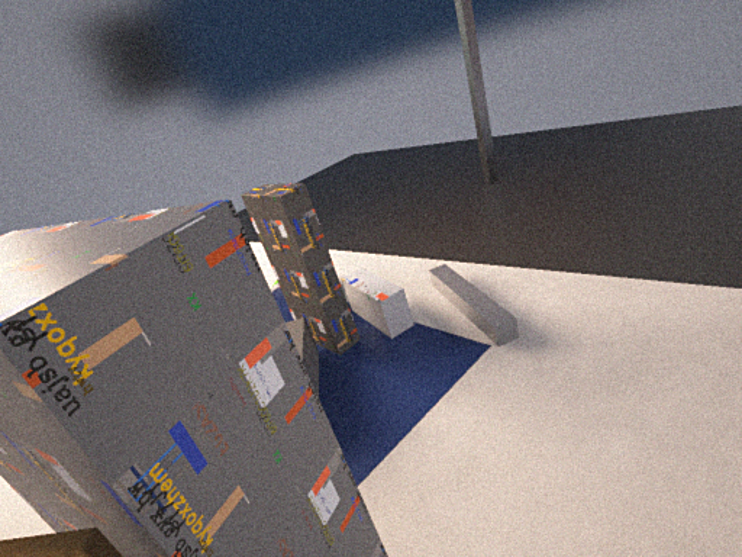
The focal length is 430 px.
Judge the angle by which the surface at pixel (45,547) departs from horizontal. 0°
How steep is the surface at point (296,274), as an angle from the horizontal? 90°
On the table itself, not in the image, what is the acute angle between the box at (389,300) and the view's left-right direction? 59°
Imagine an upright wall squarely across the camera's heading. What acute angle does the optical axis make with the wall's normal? 26°
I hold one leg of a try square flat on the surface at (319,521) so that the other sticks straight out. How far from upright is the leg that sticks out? 90°
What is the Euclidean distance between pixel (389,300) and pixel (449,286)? 8.6 centimeters
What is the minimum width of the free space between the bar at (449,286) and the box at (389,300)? 5.7 centimeters
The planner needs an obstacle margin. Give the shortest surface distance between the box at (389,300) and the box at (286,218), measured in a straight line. 2.6 centimeters
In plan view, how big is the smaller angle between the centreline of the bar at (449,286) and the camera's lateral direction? 73°
